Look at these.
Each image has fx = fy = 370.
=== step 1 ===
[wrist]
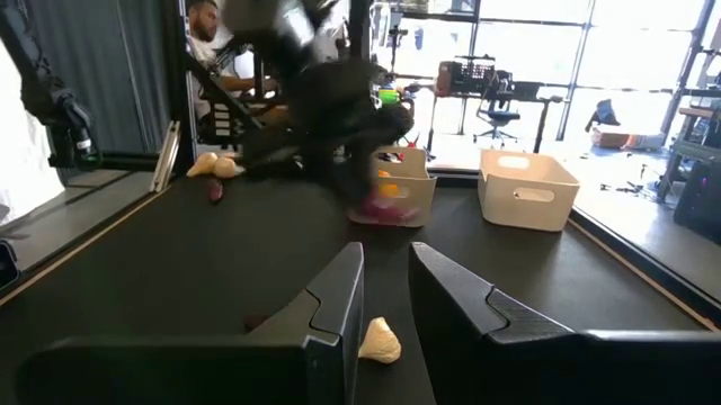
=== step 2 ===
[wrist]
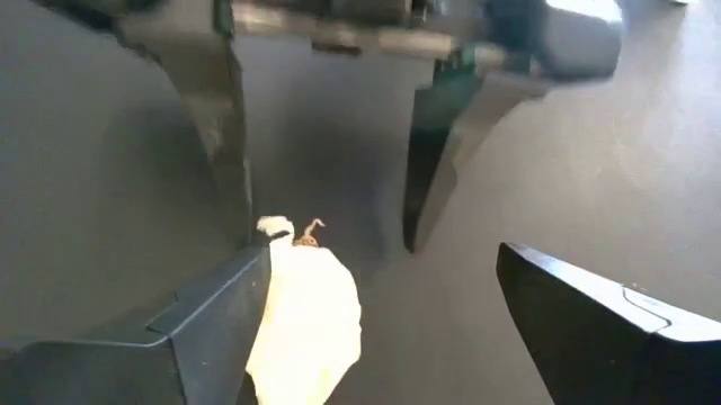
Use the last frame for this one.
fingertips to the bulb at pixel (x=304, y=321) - 1.3 in
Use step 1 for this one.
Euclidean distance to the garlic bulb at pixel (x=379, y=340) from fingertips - 8.4 in
